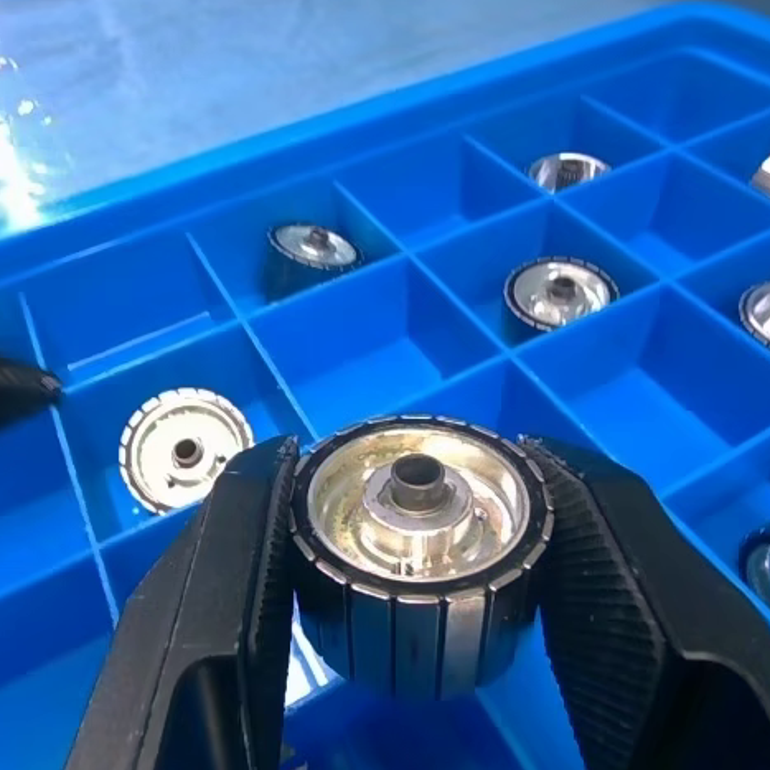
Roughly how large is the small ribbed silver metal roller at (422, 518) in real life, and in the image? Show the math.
Actual span ≈ 3.8 cm
Edge pixels: (422, 416), (422, 698)
Apparent span = 698 - 416 = 282 px
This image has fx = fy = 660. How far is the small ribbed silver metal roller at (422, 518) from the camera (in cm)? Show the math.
Depth = focal length * actual span / apparent span = 660 * 3.8 / 282 = 8.9 cm
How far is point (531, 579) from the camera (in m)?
0.078
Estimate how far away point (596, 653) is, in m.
0.070
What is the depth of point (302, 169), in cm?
20.3
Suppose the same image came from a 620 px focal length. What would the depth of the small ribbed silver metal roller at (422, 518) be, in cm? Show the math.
Depth = focal length * actual span / apparent span = 620 * 3.8 / 282 = 8.4 cm
